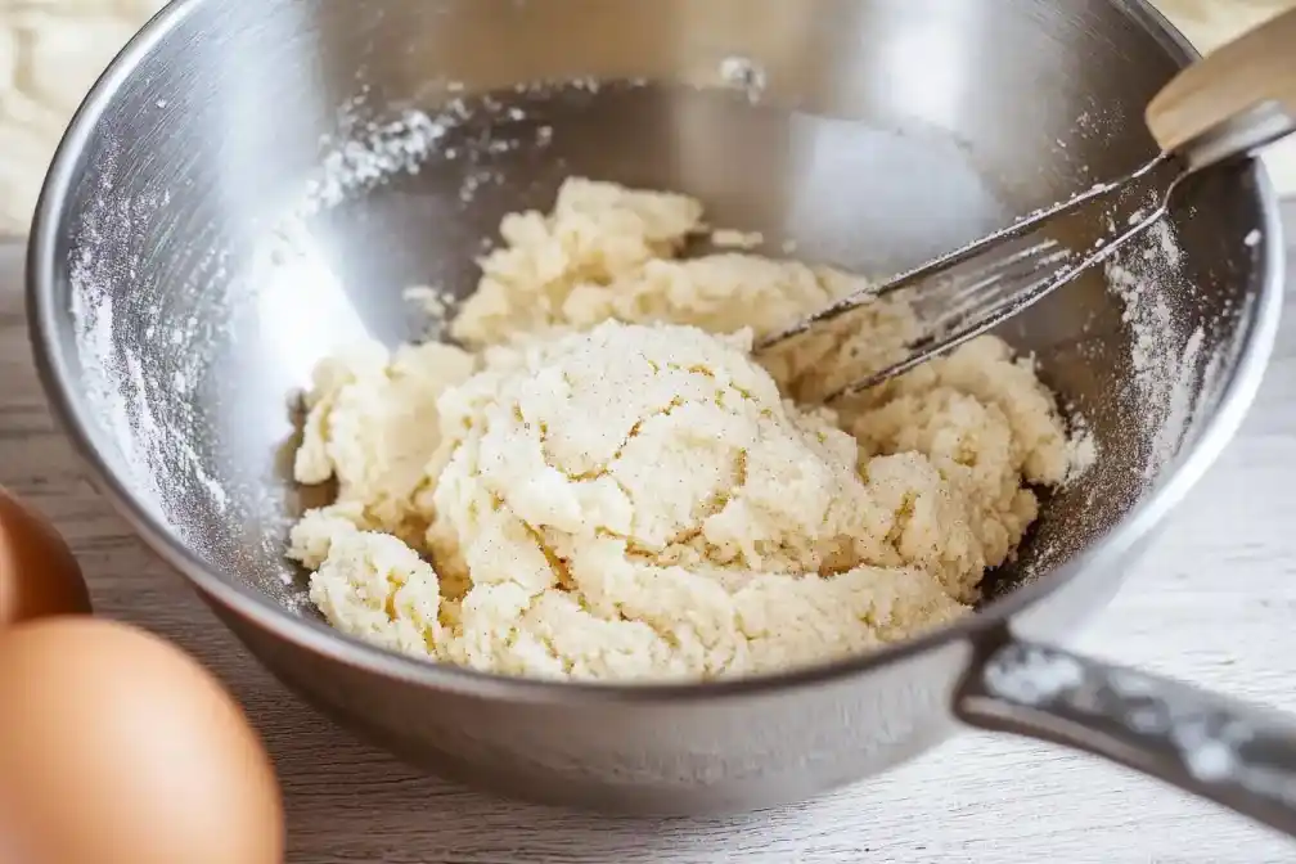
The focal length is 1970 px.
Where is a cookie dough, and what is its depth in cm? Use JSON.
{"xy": [658, 464], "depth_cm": 35.2}
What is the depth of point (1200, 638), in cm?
35.5
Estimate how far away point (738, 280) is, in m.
0.399
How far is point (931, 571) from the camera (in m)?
0.345
